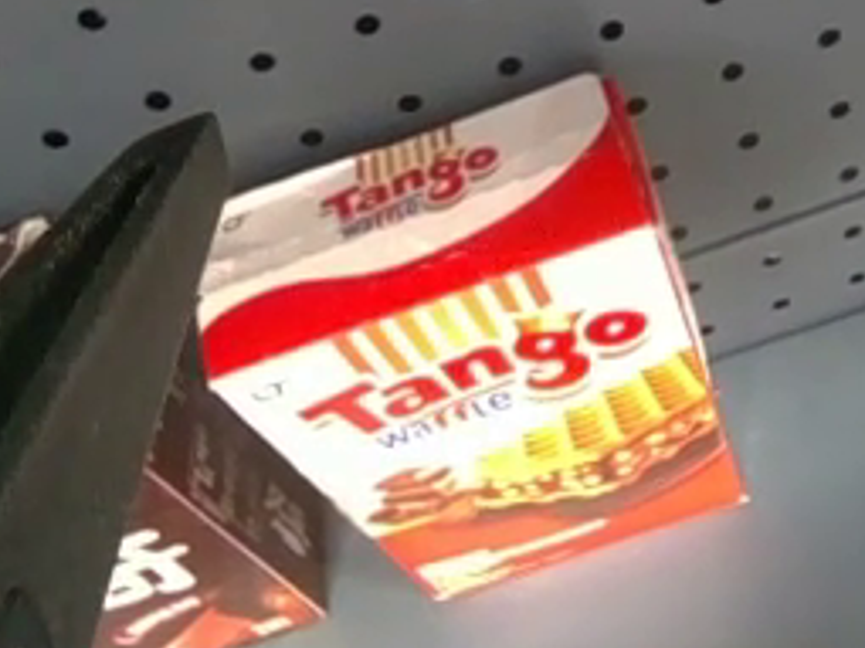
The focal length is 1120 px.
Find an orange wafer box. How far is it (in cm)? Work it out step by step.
Location: (452, 347)
Endpoints: (250, 423), (679, 283)
Apparent size = sqrt((679 - 250)**2 + (423 - 283)**2) = 451 px
Physical size ~ 9.9 cm
Distance from the camera = focal length * physical size / apparent size = 1120 * 9.9 / 451 = 24.6 cm
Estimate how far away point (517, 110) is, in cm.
25.3
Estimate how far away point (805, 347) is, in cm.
35.1
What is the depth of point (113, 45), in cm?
23.1
